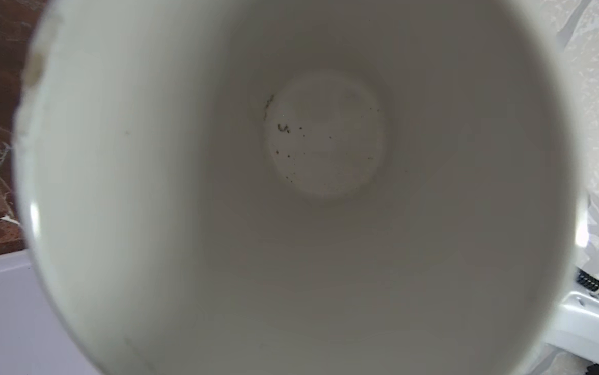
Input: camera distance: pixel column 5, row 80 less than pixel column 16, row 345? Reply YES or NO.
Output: NO
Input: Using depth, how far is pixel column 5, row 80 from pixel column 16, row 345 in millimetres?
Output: 218 mm
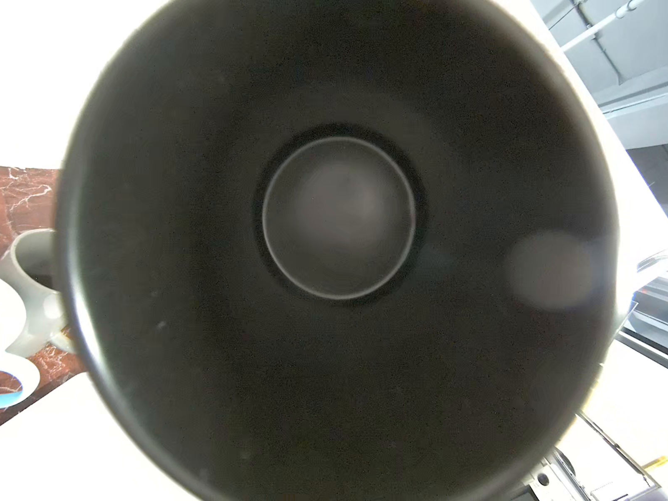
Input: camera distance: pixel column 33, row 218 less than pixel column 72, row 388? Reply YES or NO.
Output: NO
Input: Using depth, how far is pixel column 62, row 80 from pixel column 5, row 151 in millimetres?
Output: 143 mm
